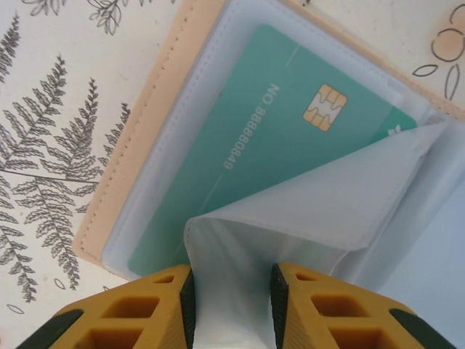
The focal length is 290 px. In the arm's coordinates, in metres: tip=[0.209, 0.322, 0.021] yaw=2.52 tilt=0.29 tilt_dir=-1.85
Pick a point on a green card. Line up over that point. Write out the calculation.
Green card: pixel (254, 145)
Where the gripper would land: (235, 278)
Error right in the picture ≈ 0.006 m
Error up in the picture ≈ 0.043 m
Picture right, in the arm's axes = (cos(yaw), sin(yaw)) = (cos(2.52), sin(2.52)) = (-0.813, 0.582)
Picture up, in the arm's axes = (-sin(yaw), cos(yaw)) = (-0.582, -0.813)
Move = error right · picture right + error up · picture up = 0.006 · (-0.813, 0.582) + 0.043 · (-0.582, -0.813) = (-0.030, -0.031) m
Goal = tip + move = (0.209, 0.322) + (-0.030, -0.031) = (0.179, 0.291) m
Distance to move = √((-0.030)² + (-0.031)²) = 0.043 m
Lined up before moving (within 0.02 m)? 0.043 ≥ 0.02, so no
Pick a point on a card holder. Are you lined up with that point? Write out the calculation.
Card holder: pixel (139, 139)
Where the gripper would land: (235, 278)
Error right in the picture ≈ -0.033 m
Error up in the picture ≈ 0.045 m
Picture right, in the arm's axes = (cos(yaw), sin(yaw)) = (cos(2.52), sin(2.52)) = (-0.813, 0.582)
Picture up, in the arm's axes = (-sin(yaw), cos(yaw)) = (-0.582, -0.813)
Move = error right · picture right + error up · picture up = -0.033 · (-0.813, 0.582) + 0.045 · (-0.582, -0.813) = (0.001, -0.056) m
Goal = tip + move = (0.209, 0.322) + (0.001, -0.056) = (0.210, 0.266) m
Distance to move = √(0.001² + (-0.056)²) = 0.056 m
Lined up (within 0.02 m)? 0.056 ≥ 0.02, so no
